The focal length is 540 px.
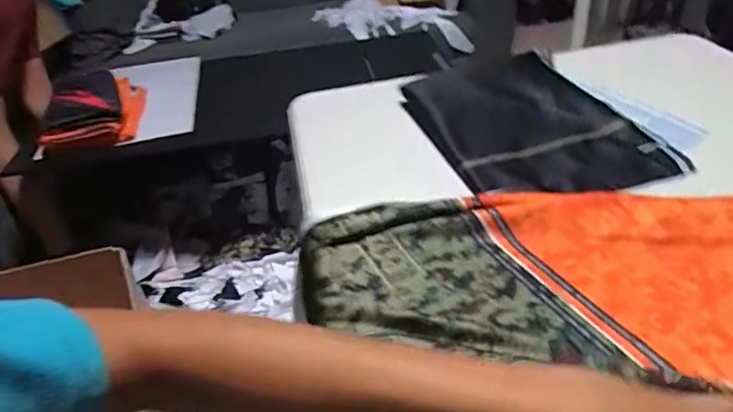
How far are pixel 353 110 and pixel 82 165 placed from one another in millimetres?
883

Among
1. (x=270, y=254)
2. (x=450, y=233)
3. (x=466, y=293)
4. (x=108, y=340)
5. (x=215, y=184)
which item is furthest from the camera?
(x=215, y=184)

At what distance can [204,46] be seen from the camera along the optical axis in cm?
212.7

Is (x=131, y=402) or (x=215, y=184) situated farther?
(x=215, y=184)

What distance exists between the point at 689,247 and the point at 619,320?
10.3cm

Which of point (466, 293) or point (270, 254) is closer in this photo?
point (466, 293)

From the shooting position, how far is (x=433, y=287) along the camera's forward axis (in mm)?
419

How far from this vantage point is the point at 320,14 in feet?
7.431

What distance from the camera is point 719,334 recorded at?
368 millimetres

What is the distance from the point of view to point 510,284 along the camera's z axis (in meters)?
0.418

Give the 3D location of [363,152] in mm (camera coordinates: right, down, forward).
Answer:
(-4, -78, 776)

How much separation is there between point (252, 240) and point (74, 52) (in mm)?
1254

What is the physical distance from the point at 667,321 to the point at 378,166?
48.4cm

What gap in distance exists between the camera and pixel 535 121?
1.906 feet

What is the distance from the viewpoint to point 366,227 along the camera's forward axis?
0.470 meters

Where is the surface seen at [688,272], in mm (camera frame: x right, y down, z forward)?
(251, 52, 417)

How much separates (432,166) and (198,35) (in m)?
1.637

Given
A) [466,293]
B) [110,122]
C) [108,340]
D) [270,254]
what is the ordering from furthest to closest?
[270,254] > [110,122] > [466,293] > [108,340]

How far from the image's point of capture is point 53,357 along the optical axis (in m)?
0.244

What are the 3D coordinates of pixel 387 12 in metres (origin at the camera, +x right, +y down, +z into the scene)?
(0.084, -0.787, 2.177)

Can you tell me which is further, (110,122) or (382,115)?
(110,122)

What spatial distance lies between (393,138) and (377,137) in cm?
2.3

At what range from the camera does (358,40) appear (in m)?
1.942
